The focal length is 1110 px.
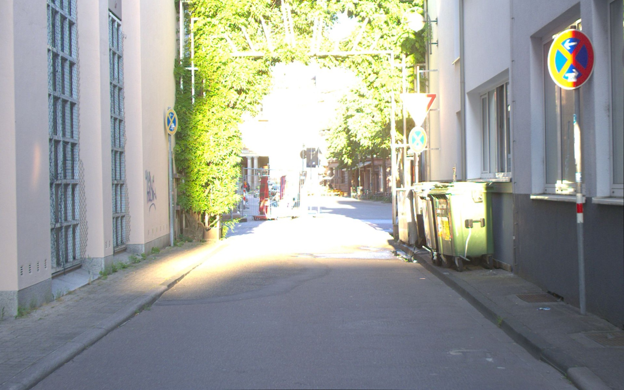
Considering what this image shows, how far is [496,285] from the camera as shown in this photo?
14.8m

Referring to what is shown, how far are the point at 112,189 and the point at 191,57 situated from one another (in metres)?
11.2

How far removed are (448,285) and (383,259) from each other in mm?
5127

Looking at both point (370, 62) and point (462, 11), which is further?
point (370, 62)

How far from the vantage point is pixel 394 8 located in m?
27.3

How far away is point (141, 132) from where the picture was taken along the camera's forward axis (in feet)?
70.3

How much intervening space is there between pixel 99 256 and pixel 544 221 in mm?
6841

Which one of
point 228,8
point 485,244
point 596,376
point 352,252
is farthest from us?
point 228,8

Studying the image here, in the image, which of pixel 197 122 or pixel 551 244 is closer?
pixel 551 244

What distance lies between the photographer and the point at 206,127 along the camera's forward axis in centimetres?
2728

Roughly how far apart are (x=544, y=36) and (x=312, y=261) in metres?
8.27

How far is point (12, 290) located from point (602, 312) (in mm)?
6126

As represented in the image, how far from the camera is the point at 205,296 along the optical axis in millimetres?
14764

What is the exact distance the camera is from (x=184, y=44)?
27502 mm

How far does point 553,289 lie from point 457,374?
17.2 ft

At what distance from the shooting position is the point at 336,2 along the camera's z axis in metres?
27.8

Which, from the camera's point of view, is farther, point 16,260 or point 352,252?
point 352,252

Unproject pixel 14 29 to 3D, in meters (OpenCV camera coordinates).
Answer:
(-3.12, -1.70, 11.78)

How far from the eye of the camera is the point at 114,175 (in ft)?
56.6

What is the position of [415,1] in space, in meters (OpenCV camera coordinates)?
(2.64, -4.71, 27.86)

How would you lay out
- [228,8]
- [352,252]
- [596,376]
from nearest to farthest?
[596,376]
[352,252]
[228,8]

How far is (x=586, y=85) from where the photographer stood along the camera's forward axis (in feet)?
36.2

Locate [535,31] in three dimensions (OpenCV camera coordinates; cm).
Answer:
(296, -209, 1466)
